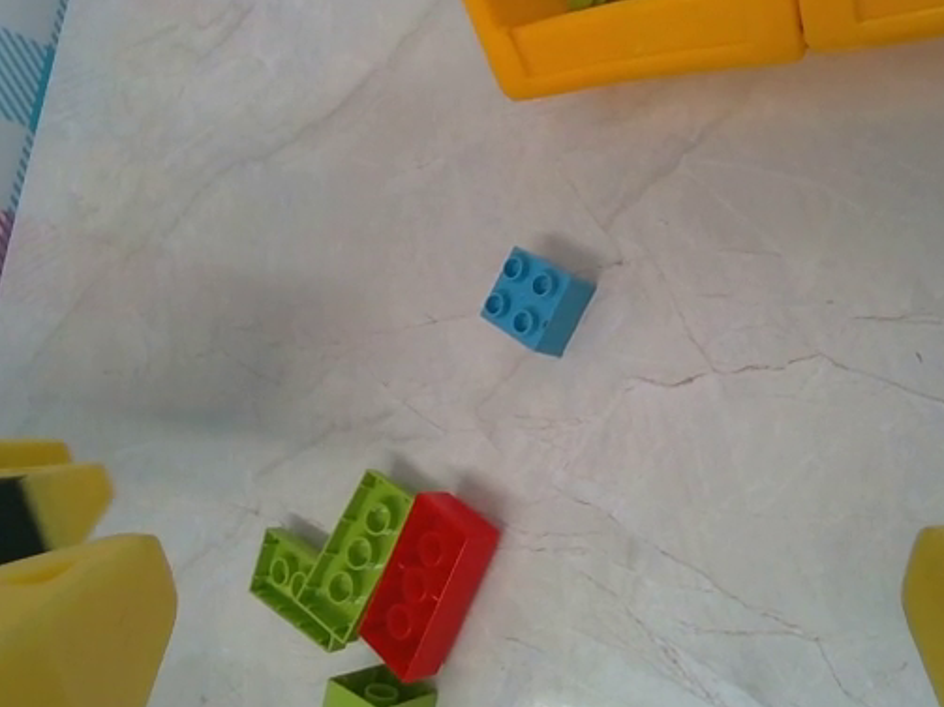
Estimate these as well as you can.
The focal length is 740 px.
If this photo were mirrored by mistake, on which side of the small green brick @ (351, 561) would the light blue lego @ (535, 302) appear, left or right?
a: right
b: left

b: left

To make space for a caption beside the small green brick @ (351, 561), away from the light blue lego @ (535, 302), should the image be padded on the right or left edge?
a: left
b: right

a: left

